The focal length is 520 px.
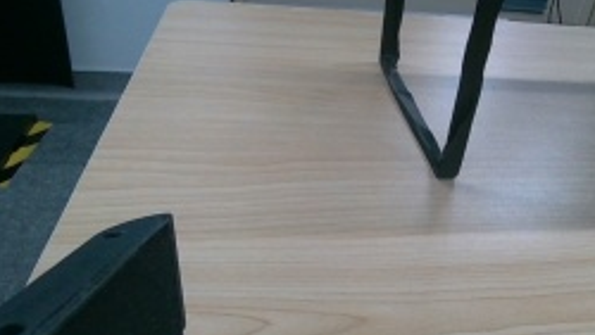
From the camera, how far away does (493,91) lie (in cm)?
43.2

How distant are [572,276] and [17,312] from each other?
0.23m

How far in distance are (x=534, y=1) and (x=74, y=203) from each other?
5.856 ft

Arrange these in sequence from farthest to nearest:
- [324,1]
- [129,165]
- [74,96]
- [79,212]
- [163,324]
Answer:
[74,96] → [324,1] → [129,165] → [79,212] → [163,324]

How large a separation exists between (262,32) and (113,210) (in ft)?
1.02

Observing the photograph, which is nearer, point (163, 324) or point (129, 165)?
point (163, 324)

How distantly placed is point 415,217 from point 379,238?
0.094 ft

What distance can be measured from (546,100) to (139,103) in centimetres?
31.9

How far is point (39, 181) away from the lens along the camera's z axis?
139.0 centimetres

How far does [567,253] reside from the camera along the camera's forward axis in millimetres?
244

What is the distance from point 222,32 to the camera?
0.52 meters

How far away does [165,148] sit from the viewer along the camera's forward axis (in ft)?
1.03

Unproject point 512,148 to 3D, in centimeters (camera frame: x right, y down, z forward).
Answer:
(14.8, -1.3, 34.0)

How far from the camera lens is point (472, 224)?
262 millimetres

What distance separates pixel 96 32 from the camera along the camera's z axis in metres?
1.67

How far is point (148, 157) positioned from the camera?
1.001 ft

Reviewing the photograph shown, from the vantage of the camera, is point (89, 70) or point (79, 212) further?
point (89, 70)

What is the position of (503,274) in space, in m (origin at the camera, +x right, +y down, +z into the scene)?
(0.096, 0.050, 0.229)

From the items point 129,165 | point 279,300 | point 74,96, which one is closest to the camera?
point 279,300

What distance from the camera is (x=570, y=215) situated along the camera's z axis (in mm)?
273

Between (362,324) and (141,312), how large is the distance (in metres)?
0.14

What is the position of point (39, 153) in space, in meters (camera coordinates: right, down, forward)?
(-0.694, -0.035, 1.511)

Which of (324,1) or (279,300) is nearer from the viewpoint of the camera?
(279,300)
